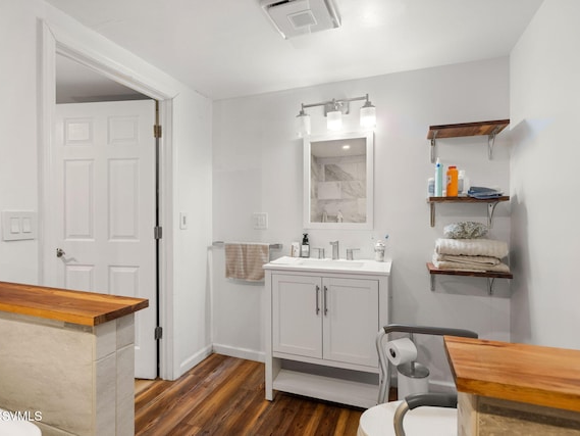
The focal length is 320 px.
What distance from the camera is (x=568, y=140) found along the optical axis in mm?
1333

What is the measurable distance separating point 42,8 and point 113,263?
1.57 meters

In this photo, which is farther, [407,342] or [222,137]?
[222,137]

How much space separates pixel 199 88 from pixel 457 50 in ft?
5.92

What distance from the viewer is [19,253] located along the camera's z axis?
53.8 inches

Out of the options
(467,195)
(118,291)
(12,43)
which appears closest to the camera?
(12,43)

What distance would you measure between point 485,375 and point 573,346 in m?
1.07

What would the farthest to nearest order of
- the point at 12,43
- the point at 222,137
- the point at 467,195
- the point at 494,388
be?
the point at 222,137 > the point at 467,195 > the point at 12,43 > the point at 494,388

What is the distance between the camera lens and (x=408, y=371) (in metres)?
1.74

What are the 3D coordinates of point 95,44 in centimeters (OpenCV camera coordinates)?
(-106, -94, 172)

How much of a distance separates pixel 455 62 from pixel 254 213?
176 centimetres

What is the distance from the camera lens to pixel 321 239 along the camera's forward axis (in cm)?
247

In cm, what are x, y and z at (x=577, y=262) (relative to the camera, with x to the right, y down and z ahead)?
(110, 17, 128)

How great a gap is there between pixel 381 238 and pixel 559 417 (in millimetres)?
1757

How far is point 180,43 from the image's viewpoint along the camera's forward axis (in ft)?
6.14

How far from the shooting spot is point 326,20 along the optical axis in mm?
1608

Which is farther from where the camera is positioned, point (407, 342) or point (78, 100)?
point (78, 100)

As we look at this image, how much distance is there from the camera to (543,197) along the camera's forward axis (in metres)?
1.58

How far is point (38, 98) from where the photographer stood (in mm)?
1440

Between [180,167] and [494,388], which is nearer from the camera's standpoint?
[494,388]

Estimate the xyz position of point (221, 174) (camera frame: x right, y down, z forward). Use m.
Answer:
(-0.59, -0.38, 2.78)

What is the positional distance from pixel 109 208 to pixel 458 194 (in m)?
2.35

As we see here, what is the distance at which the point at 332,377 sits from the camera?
2296 millimetres
